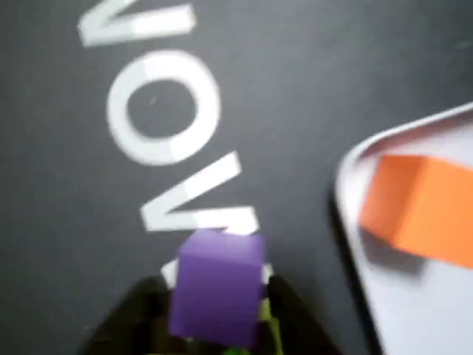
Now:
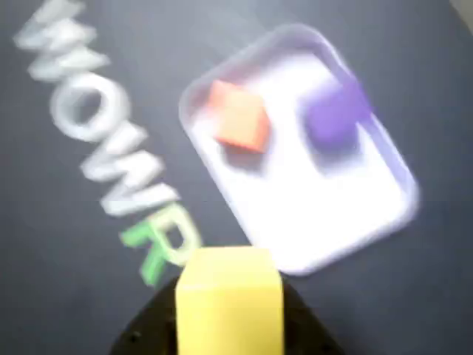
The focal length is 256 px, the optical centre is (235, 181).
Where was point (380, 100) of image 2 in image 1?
out of view
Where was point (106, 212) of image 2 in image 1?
[165, 280]
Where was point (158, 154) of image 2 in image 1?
[265, 215]
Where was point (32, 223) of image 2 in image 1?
[45, 269]
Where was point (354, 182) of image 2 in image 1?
out of view
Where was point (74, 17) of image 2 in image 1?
out of view
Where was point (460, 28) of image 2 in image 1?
out of view
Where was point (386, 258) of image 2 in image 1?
out of view
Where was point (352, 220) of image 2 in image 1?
out of view
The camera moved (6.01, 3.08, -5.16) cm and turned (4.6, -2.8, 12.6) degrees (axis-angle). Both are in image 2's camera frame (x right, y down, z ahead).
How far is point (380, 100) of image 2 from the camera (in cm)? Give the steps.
Same point in image 1: out of view, so can't triangulate
Depth ≈ 12.9 cm
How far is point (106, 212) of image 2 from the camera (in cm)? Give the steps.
Same point in image 1: (165, 280)
Lens distortion: small
With the camera's turn undone = (165, 280) rotated by (-4.6, 2.8, -12.6) degrees = (202, 315)
Shift in y = 315 − 212 = 103 px
Pixels from centre = 315 − 181 = 134 px
Depth = (focal length × move down − pixels from centre × move ahead) / shift = (256 × 3.08 − 134 × (-5.16)) / 103 = (788.48 − (-691.44)) / 103 = 1479.92 / 103 = 14.4 cm
